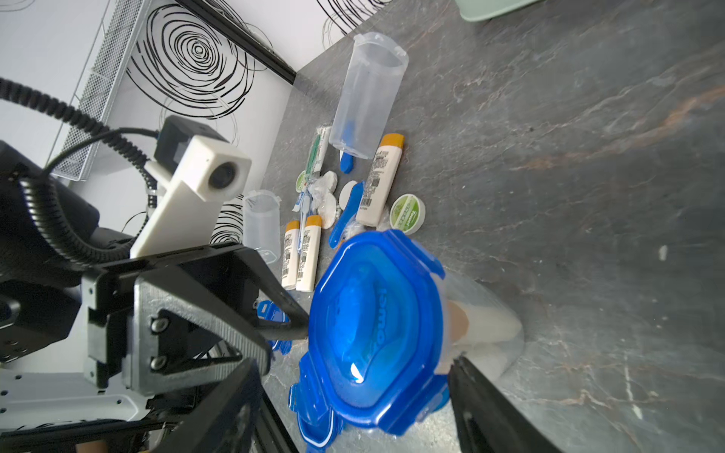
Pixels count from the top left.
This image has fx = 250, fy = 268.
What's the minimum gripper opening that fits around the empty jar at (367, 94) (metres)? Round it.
roughly 0.08m
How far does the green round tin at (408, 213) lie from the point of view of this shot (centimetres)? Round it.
roughly 30cm
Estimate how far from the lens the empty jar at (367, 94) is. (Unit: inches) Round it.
roughly 14in
